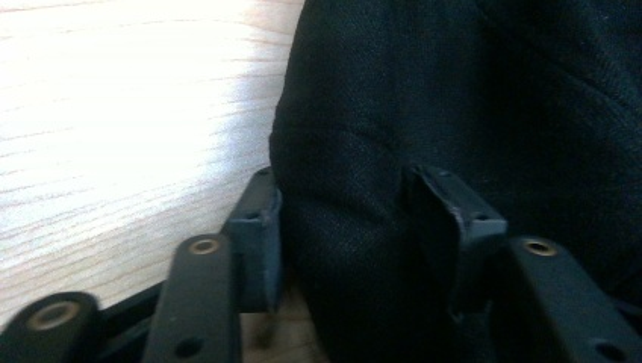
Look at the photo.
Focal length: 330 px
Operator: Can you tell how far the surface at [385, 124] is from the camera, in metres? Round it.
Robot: 0.09 m
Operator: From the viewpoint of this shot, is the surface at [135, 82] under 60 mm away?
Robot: No
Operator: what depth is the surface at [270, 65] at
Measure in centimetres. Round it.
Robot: 12 cm
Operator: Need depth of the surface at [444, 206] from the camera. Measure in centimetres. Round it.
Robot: 8 cm
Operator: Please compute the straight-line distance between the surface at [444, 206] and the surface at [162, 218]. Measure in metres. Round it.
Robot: 0.08 m
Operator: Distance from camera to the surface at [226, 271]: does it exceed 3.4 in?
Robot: No
